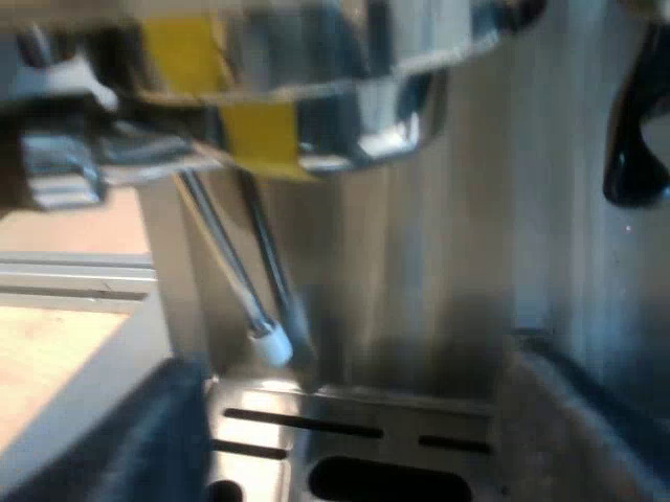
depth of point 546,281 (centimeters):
21.5
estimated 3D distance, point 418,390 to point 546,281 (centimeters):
6.9
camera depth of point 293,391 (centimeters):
26.0
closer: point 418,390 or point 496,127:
point 496,127
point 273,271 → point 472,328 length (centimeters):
7.7
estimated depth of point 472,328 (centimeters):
23.2
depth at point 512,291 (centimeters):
22.0
